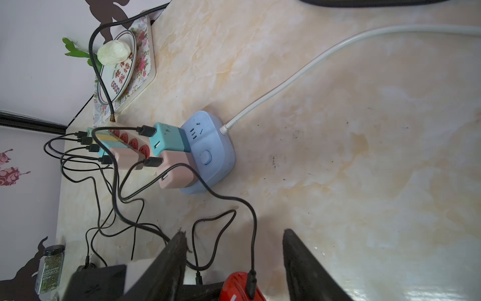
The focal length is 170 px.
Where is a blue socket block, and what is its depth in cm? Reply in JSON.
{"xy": [169, 138], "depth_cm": 22.3}
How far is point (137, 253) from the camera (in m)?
0.328
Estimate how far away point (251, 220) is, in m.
0.215
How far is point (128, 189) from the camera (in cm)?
37.9
